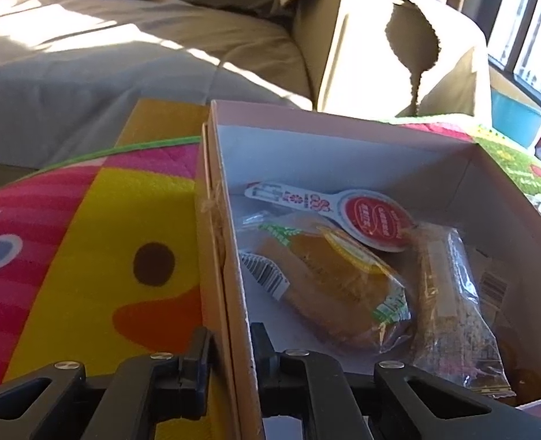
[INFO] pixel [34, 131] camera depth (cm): 64.6
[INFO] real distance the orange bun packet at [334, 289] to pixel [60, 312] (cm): 12.6
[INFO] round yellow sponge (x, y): not found
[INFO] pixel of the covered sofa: [22, 52]
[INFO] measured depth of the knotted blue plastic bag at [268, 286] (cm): no knotted blue plastic bag visible
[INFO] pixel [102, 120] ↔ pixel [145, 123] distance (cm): 34.1
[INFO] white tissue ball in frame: no
